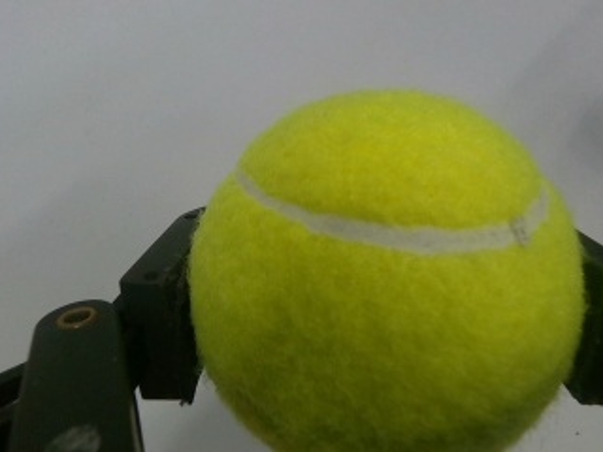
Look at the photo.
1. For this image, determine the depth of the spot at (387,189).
41 millimeters
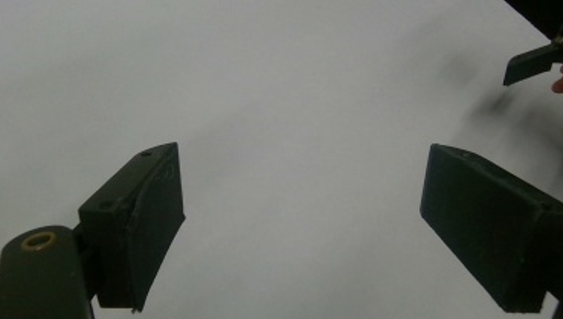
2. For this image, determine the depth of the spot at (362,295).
203 millimeters
